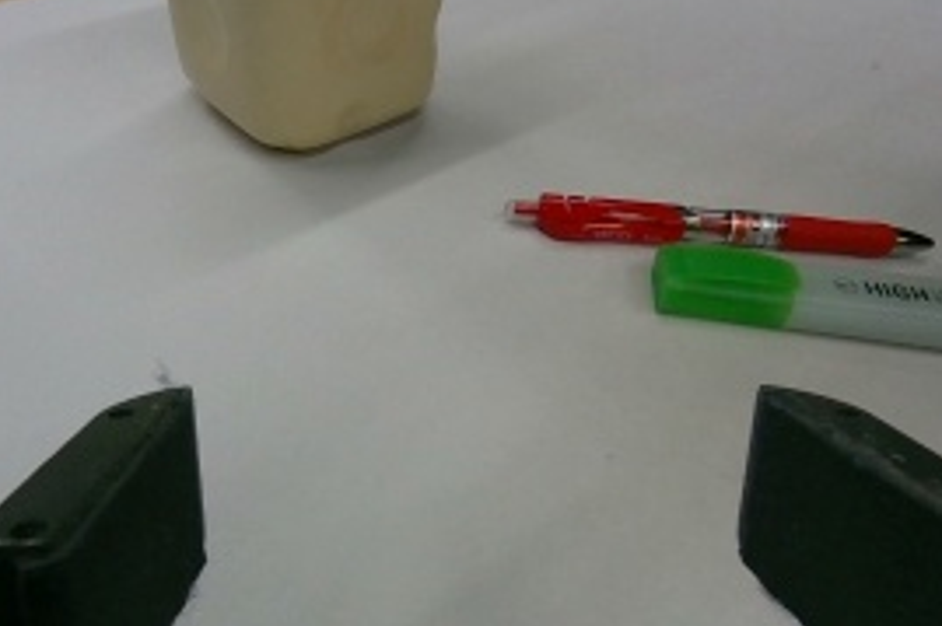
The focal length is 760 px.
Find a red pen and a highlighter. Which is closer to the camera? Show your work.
Red pen: pixel (579, 218), depth ~ 26.0 cm
Highlighter: pixel (719, 281), depth ~ 23.4 cm
Comparison: 23.4 < 26.0
Closer to the camera: highlighter
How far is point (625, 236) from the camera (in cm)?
26.3
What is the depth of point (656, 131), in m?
0.320
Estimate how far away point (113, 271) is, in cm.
24.0
